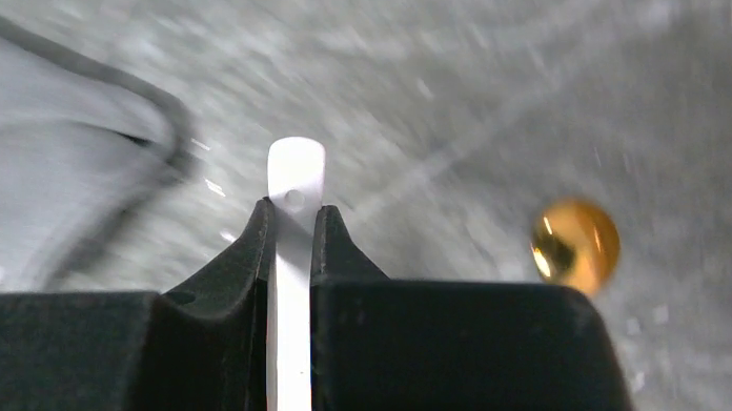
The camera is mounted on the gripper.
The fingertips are 3.6 inches off the counter.
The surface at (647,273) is 0.0 inches above the counter.
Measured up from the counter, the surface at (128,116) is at 0.7 inches.
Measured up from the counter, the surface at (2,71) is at 0.9 inches.
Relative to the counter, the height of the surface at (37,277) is 1.4 inches.
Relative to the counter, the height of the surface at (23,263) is 1.2 inches.
